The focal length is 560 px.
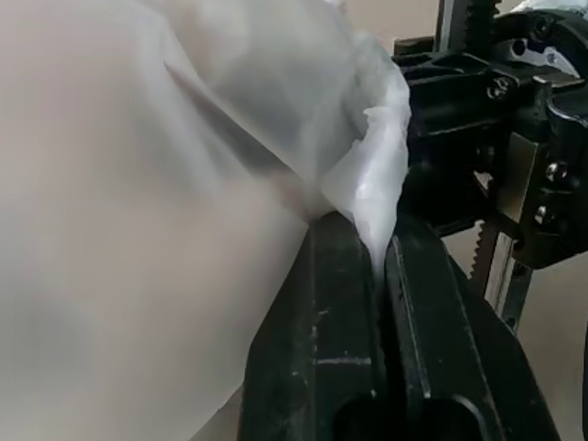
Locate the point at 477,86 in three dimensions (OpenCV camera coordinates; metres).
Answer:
(0.038, -0.028, 0.113)

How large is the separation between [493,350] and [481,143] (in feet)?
0.209

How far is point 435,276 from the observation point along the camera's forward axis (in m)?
0.069

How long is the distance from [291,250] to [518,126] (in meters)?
0.059

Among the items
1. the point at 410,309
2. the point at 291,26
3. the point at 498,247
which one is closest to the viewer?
the point at 410,309

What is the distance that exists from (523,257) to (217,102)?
7.4 cm

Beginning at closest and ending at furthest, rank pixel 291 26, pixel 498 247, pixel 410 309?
pixel 410 309 → pixel 291 26 → pixel 498 247

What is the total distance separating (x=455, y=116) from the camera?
112 millimetres

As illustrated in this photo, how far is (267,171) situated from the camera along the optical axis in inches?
3.39

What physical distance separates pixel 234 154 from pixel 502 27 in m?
0.080

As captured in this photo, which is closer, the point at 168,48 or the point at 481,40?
the point at 168,48

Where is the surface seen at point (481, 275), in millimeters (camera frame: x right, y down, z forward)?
(49, 14, 145)

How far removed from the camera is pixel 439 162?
0.114m

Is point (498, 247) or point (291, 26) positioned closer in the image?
point (291, 26)

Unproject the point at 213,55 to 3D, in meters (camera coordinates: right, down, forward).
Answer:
(-0.013, -0.026, 0.087)

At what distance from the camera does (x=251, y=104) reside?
0.283ft

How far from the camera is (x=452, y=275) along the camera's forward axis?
70 millimetres

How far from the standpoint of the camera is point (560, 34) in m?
0.119

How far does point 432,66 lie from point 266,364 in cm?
8.2

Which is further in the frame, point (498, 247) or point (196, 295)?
point (498, 247)

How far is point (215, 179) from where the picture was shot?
0.084 metres

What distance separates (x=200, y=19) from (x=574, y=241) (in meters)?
0.087

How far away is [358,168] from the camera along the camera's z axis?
0.088m
